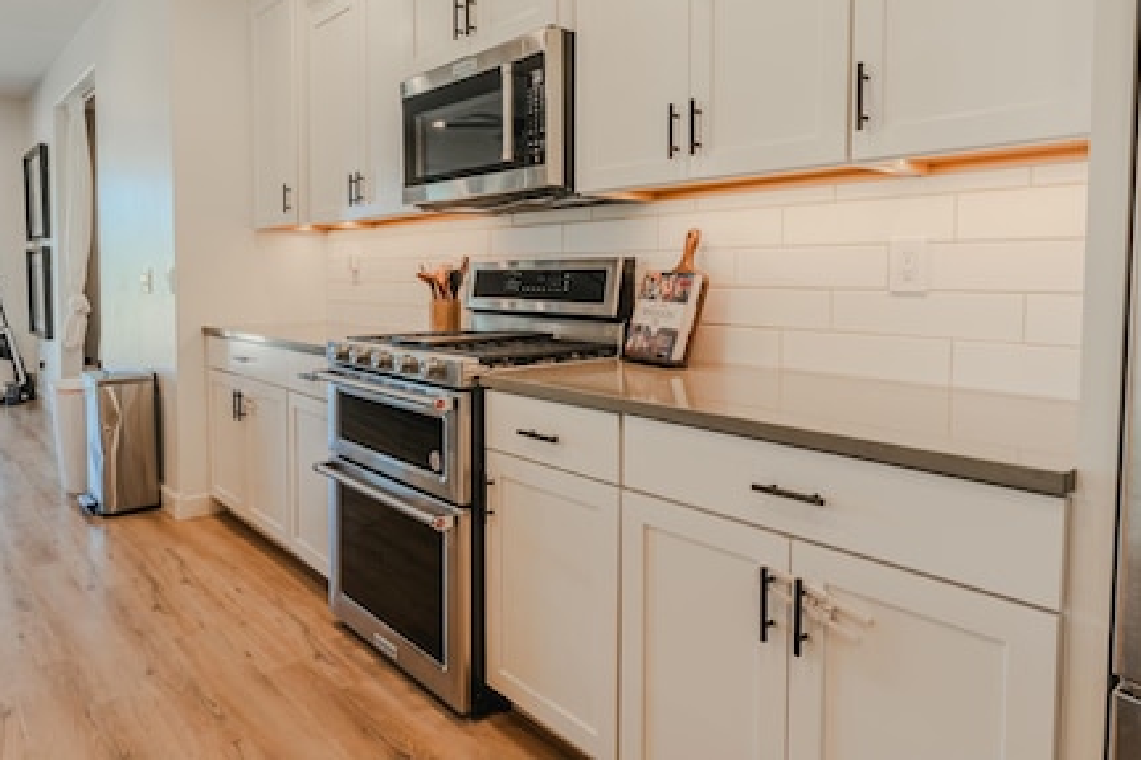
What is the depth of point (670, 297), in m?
2.053
